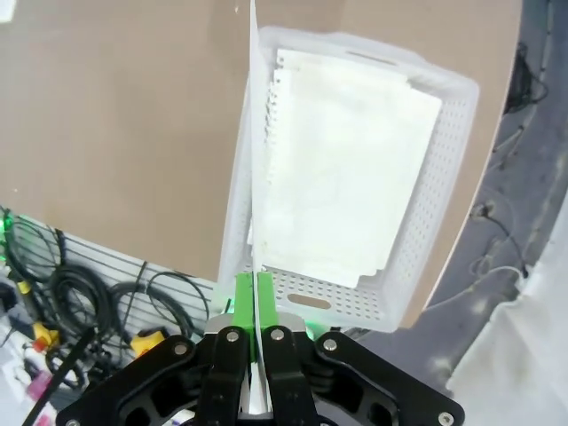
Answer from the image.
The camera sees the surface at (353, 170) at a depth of 14.3 in.
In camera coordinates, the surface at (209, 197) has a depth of 15.7 in.
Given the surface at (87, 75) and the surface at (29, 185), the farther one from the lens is the surface at (29, 185).
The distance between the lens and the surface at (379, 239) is 15.3 in.
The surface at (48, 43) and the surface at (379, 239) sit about 22.1 in from each other.
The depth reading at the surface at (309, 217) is 15.3 in.
